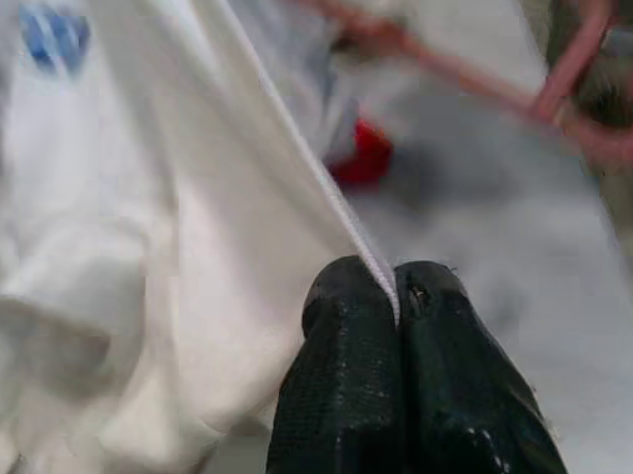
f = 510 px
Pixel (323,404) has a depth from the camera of 61 millimeters.
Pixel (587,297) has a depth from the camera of 205 millimeters.
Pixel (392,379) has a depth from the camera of 64 millimeters.
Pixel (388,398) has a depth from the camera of 61 millimeters.
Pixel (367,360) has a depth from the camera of 65 millimeters.
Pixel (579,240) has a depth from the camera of 222 millimeters.
